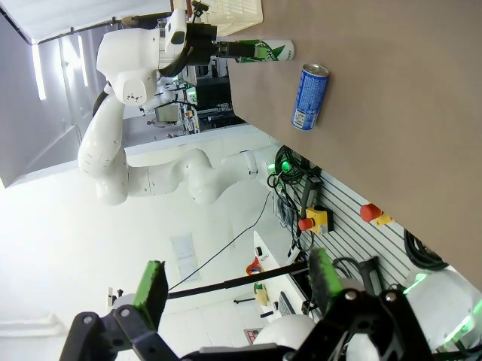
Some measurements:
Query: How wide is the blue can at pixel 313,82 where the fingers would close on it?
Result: Approximately 5.1 cm.
